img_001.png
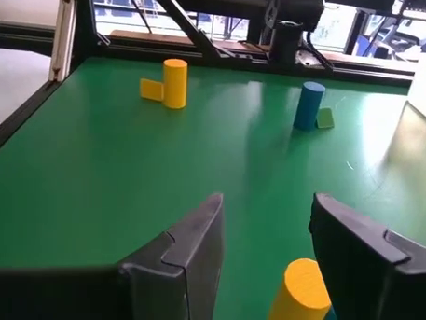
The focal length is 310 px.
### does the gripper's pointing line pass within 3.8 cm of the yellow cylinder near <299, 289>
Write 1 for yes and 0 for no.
0

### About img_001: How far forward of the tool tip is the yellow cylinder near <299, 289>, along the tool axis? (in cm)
2.9

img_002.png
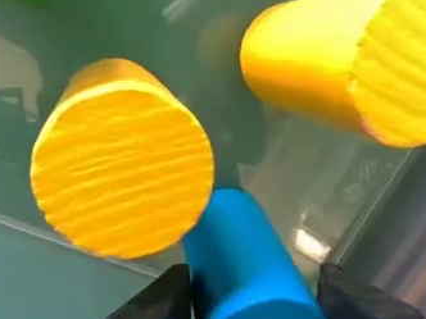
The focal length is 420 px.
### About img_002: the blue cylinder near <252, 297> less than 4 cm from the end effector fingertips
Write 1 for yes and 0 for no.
1

